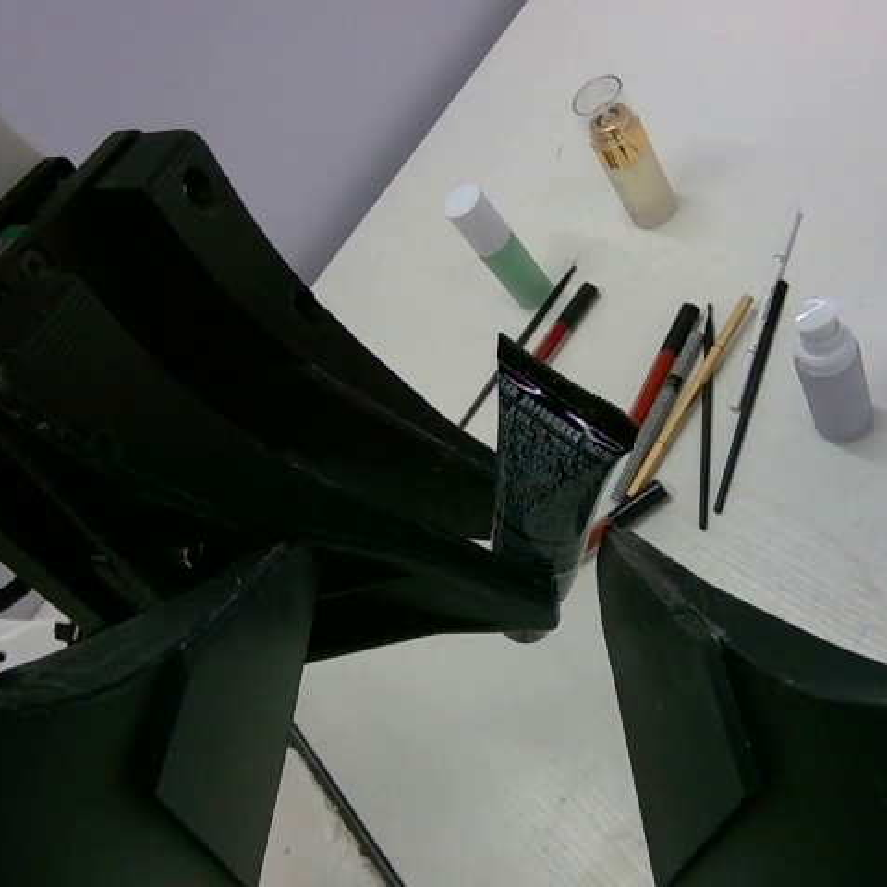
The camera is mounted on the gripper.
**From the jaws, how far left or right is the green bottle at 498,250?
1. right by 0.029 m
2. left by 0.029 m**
1

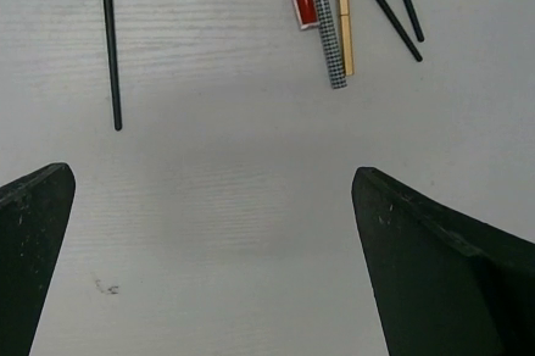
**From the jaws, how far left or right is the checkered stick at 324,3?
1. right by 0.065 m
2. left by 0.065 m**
1

